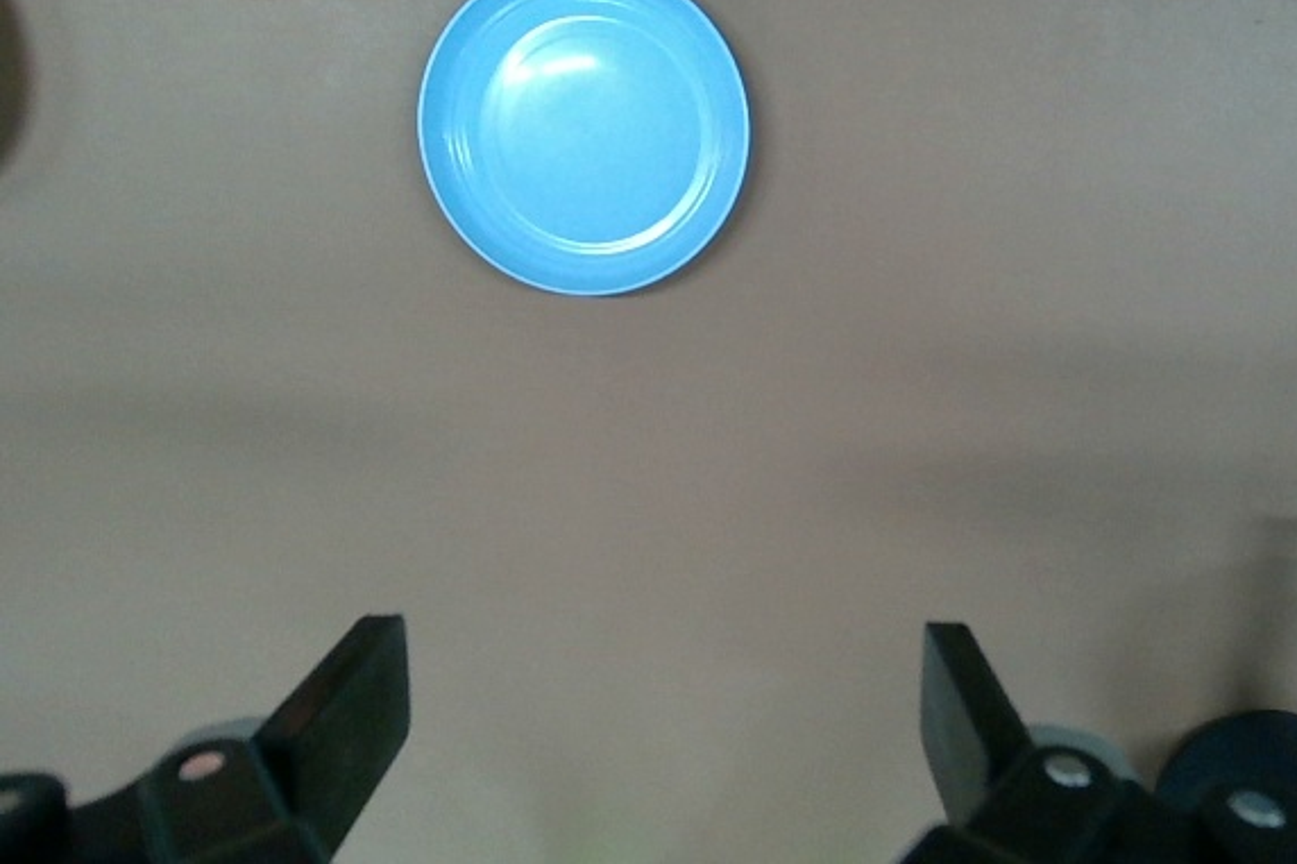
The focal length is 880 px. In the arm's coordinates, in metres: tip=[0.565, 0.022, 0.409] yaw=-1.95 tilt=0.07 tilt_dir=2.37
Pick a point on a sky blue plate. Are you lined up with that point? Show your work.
Sky blue plate: at (583, 123)
Spot straight below the gripper: (725, 300)
Offset right in the image ≈ -0.086 m
Offset up in the image ≈ 0.113 m
Image right, in the arm's axes = (cos(yaw), sin(yaw)) = (cos(-1.95), sin(-1.95)) = (-0.370, -0.929)
Image up, in the arm's axes = (-sin(yaw), cos(yaw)) = (0.929, -0.370)
Move = offset right × image right + offset up × image up = -0.086 × (-0.370, -0.929) + 0.113 × (0.929, -0.370) = (0.137, 0.038) m
New position = tip + move = (0.565, 0.022) + (0.137, 0.038) = (0.702, 0.060) m
Length of the move = √(0.137² + 0.038²) = 0.142 m
Lined up (within 0.02 m)? 0.142 ≥ 0.02, so no
